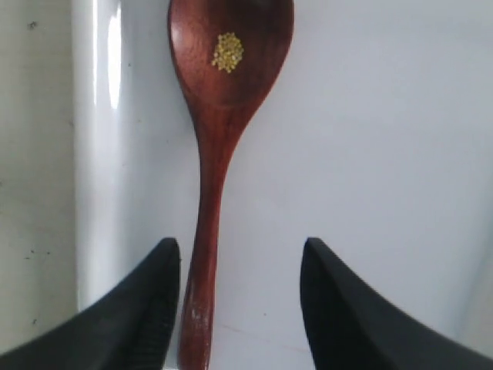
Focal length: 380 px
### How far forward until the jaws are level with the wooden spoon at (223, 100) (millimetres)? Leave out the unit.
36

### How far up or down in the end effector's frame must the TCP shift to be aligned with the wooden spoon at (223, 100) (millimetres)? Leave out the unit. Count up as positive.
47

